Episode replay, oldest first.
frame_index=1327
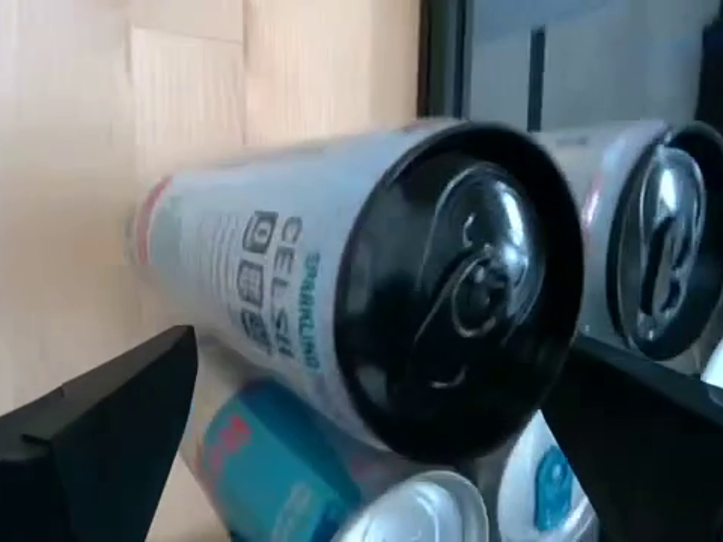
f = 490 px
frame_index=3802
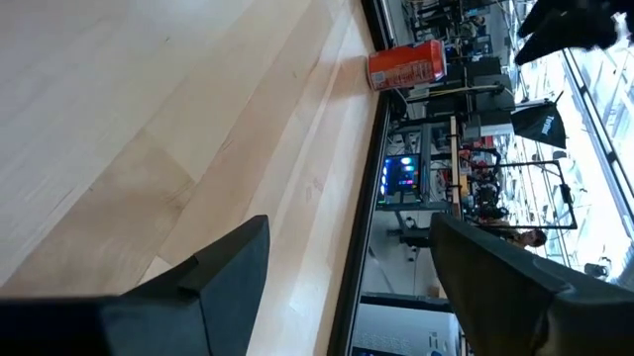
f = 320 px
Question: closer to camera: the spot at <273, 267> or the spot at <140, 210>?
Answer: the spot at <140, 210>

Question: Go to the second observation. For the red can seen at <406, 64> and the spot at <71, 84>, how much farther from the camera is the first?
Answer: 36.4 centimeters

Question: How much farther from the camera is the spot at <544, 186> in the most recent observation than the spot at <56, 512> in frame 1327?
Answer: 331.5 centimeters

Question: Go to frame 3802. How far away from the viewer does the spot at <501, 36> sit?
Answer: 383.4 centimeters

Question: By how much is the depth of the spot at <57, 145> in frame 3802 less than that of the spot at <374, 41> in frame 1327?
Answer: 12.4 centimeters

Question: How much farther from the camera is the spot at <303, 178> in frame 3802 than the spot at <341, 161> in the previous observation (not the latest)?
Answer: 23.5 centimeters

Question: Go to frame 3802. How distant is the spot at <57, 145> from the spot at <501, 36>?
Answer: 471.2 centimeters

